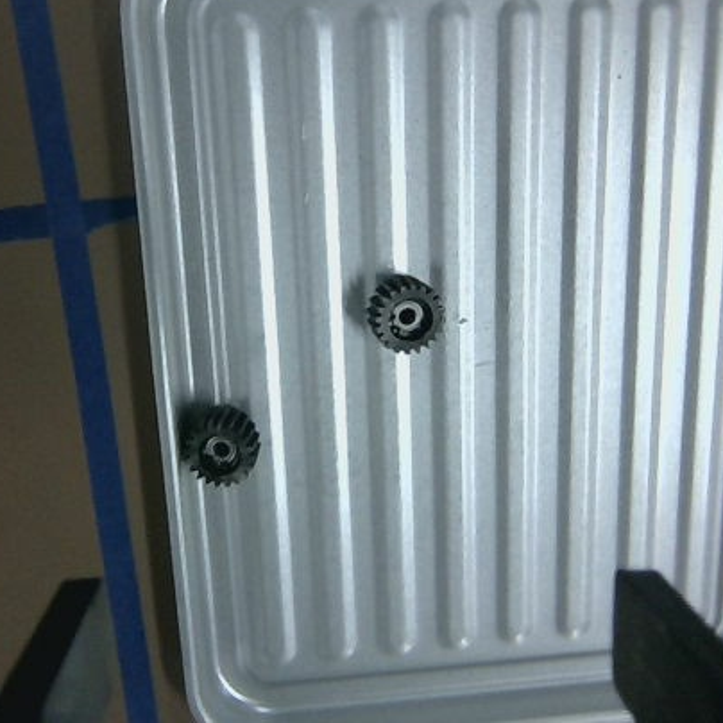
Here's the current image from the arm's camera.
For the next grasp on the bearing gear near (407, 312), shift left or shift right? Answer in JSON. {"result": "right"}
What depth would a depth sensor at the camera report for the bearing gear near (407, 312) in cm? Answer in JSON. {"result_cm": 24.8}
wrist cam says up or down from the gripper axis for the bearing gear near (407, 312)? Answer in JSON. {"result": "up"}
